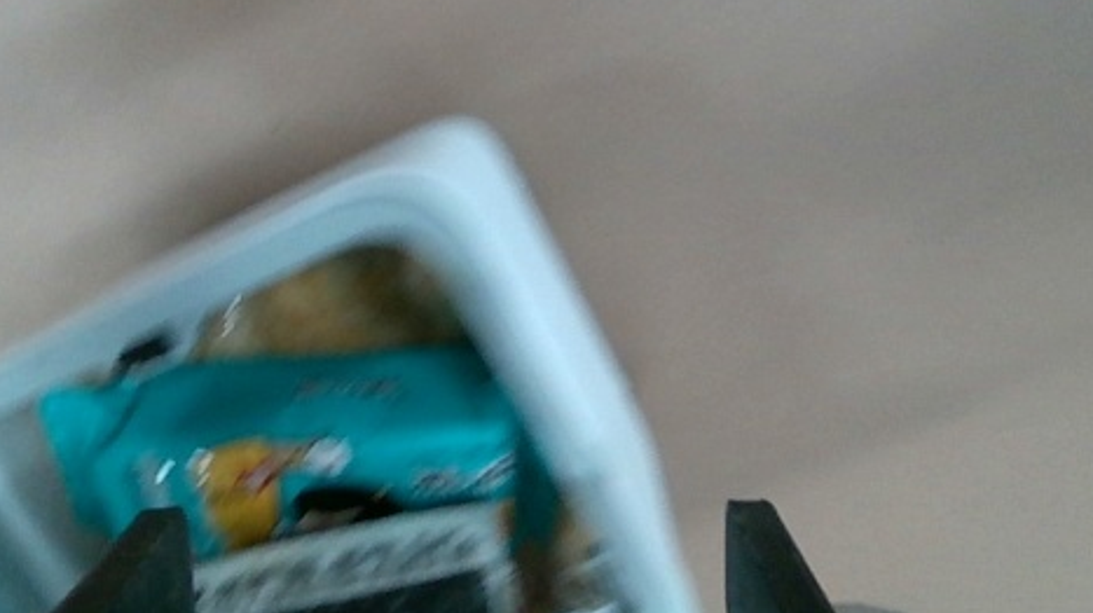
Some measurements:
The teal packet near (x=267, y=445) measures 1.7 in across.
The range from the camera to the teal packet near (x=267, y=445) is 7.9 in.
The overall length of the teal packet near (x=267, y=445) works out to 4.1 in.
